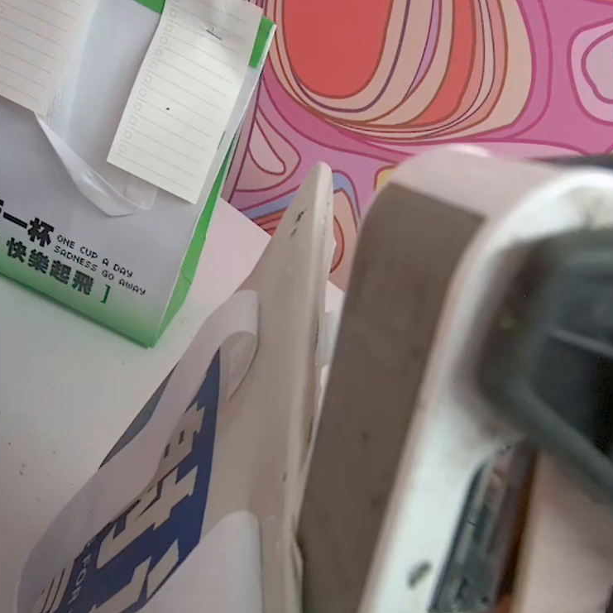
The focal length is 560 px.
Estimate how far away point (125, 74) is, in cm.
41.4
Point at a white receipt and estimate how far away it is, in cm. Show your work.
Position in the image: (195, 65)
Opposite edges: (140, 69), (235, 102)
Span in pixels = √((235 - 140)² + (102 - 69)²) = 101 px
Real span ≈ 7.2 cm
Depth = focal length · real span / span in pixels = 560 · 7.2 / 101 = 39.9 cm
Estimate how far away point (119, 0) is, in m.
0.407
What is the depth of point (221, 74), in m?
0.415
